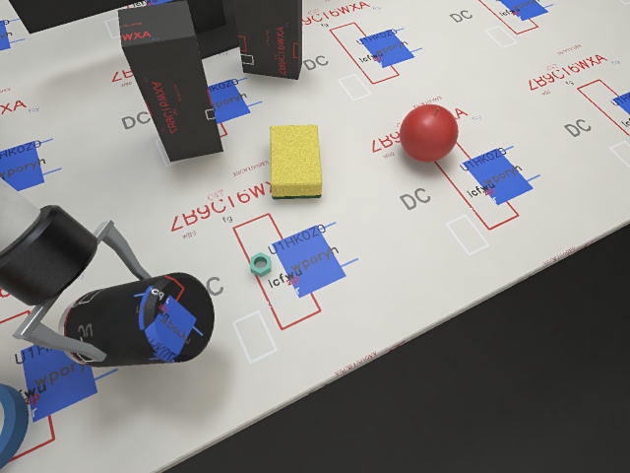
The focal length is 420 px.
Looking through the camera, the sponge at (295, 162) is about 58.3 centimetres away.
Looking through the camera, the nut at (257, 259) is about 54.1 centimetres away.
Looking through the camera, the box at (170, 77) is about 49.8 centimetres away.
